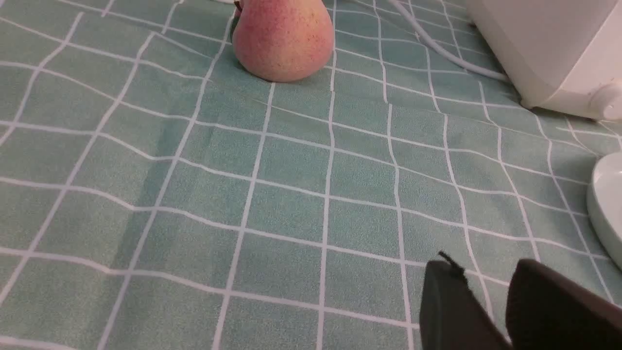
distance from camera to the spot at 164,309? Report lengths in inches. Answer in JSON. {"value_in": 8.0}
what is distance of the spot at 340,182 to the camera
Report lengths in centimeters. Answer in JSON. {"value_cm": 29.1}
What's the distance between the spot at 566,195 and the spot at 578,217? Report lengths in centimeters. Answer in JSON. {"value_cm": 2.2}
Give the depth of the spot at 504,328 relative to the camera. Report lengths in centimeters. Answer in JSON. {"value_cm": 24.3}
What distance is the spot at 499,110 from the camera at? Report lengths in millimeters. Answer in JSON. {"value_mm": 405}
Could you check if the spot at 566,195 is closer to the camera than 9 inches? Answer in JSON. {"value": false}
